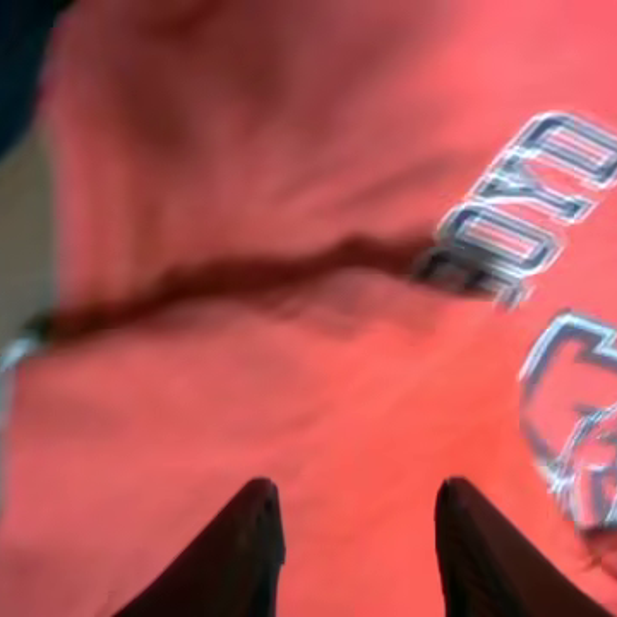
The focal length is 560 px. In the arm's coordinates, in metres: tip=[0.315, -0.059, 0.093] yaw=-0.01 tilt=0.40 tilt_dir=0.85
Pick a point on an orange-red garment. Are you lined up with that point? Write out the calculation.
Orange-red garment: at (280, 129)
Spot straight below the gripper: (278, 365)
Gap right in the image ≈ 0.002 m
Gap up in the image ≈ 0.078 m
Image right, in the arm's axes = (cos(yaw), sin(yaw)) = (cos(-0.01), sin(-0.01)) = (1.000, -0.010)
Image up, in the arm's axes = (-sin(yaw), cos(yaw)) = (0.010, 1.000)
Move = gap right × image right + gap up × image up = 0.002 × (1.000, -0.010) + 0.078 × (0.010, 1.000) = (0.003, 0.078) m
Target = tip + move = (0.315, -0.059) + (0.003, 0.078) = (0.318, 0.019) m
Distance to move = √(0.003² + 0.078²) = 0.078 m
Lined up (within 0.02 m)? 0.078 ≥ 0.02, so no
